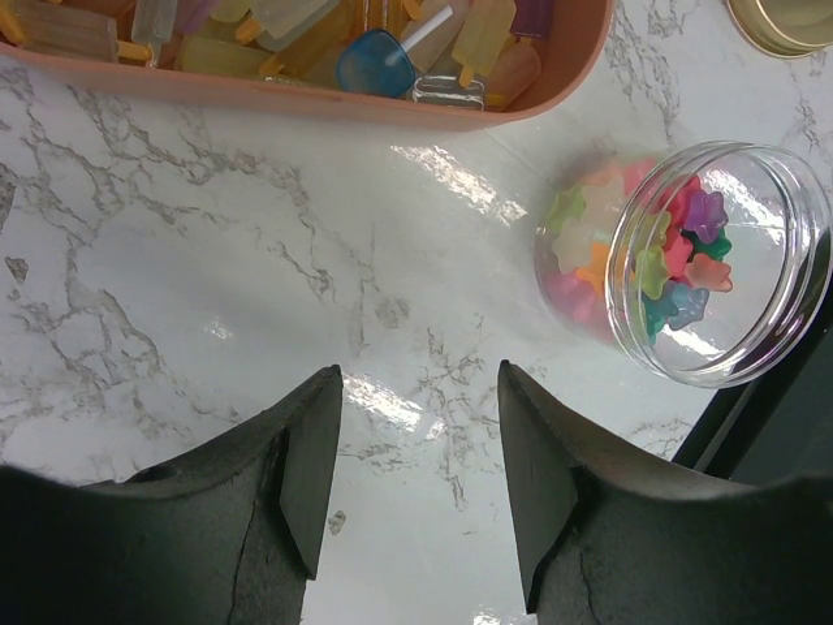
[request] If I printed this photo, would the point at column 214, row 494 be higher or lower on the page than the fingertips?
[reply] lower
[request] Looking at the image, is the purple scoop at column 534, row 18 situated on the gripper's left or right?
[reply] right
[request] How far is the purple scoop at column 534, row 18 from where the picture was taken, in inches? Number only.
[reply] 7.1
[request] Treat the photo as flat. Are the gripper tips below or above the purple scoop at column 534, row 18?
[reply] below
